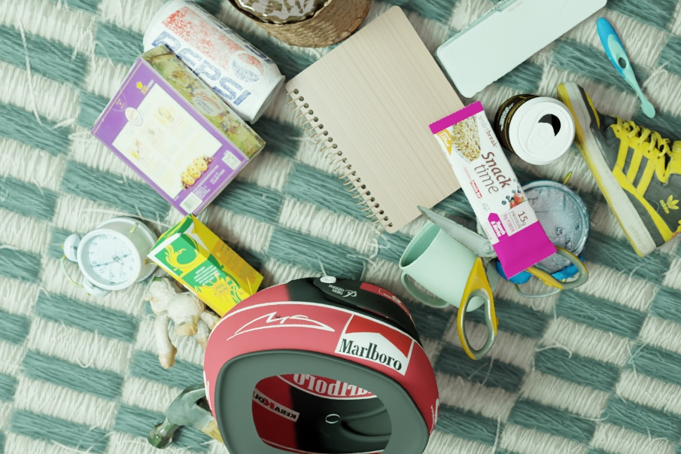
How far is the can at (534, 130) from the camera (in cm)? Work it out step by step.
Edge pixels: (494, 129), (575, 129)
Real size across the line of sight ≈ 9.1 cm
Apparent size = 575 - 494 = 81 px
Focal length ≈ 690 px
Depth = focal length * real size / apparent size = 690 * 9.1 / 81 = 77.5 cm
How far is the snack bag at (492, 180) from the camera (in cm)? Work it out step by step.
Edge pixels: (453, 113), (531, 266)
Real size across the line of sight ≈ 19.6 cm
Apparent size = sqrt((531 - 453)^2 + (266 - 113)^2) = 172 px
Depth = focal length * real size / apparent size = 690 * 19.6 / 172 = 78.6 cm
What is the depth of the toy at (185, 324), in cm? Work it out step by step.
Edge pixels: (166, 277), (167, 369)
Real size across the line of sight ≈ 11.2 cm
Apparent size = sqrt((167 - 166)^2 + (369 - 277)^2) = 92 px
Depth = focal length * real size / apparent size = 690 * 11.2 / 92 = 84.0 cm
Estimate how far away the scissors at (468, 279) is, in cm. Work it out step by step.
Edge pixels: (414, 236), (581, 284)
Real size across the line of sight ≈ 20.3 cm
Apparent size = sqrt((581 - 414)^2 + (284 - 236)^2) = 174 px
Depth = focal length * real size / apparent size = 690 * 20.3 / 174 = 80.5 cm
